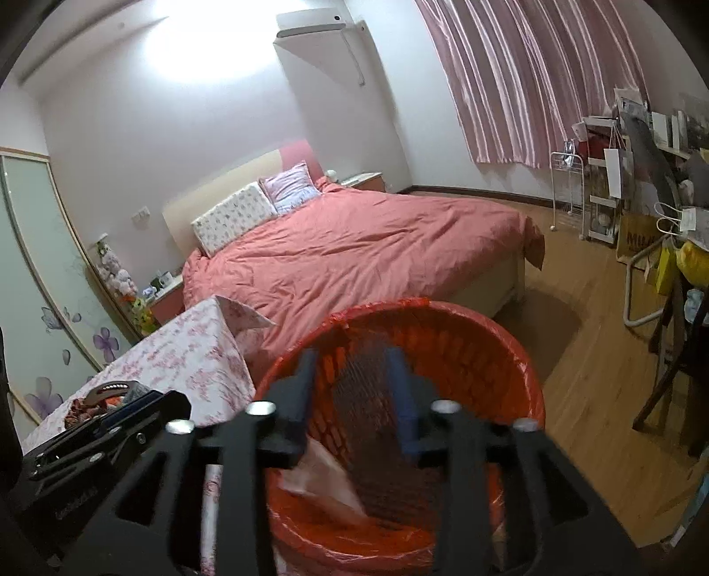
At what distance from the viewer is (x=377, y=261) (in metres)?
0.961

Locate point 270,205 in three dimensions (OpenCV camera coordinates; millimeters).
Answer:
(-705, -695, 2158)

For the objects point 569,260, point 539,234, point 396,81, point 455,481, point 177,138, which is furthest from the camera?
point 396,81

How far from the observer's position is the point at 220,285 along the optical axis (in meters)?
1.357

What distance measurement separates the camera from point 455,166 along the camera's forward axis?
8.169ft

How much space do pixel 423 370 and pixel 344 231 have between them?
3.660ft

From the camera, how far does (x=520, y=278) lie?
3.610 ft

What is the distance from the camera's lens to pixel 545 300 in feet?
3.706

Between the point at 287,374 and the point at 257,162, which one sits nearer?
the point at 287,374

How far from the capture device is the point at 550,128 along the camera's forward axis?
136.9 centimetres

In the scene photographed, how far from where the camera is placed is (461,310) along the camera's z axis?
0.271 m

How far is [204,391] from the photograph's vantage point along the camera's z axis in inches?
11.33

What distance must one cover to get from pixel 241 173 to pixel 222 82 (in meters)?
0.981

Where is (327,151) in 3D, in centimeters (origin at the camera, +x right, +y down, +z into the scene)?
(-27.1, -138.0, 251.9)

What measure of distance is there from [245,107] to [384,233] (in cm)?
199.8

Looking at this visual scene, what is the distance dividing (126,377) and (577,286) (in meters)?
1.788

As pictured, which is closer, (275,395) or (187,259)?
(275,395)

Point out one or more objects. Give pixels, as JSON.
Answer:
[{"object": "crumpled clear wrapper", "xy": [324, 479]}, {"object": "dark chair", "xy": [678, 355]}]
